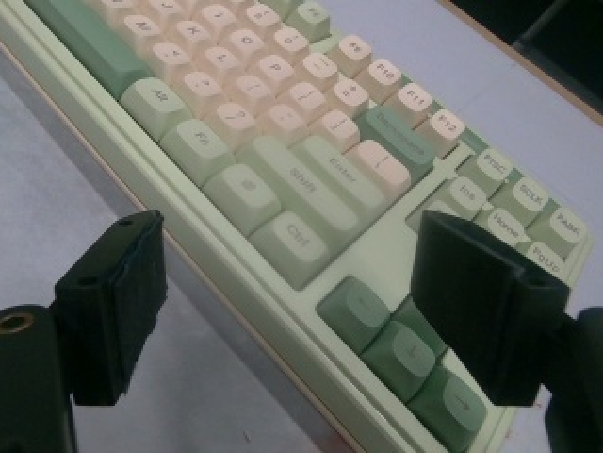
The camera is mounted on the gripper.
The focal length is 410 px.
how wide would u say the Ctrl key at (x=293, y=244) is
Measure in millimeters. 22 millimeters
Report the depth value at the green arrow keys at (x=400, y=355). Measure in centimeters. 11.8 centimeters
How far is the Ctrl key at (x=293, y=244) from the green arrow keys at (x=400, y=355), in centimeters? 4.5 centimeters
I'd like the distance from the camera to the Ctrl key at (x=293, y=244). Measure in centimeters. 12.9 centimeters
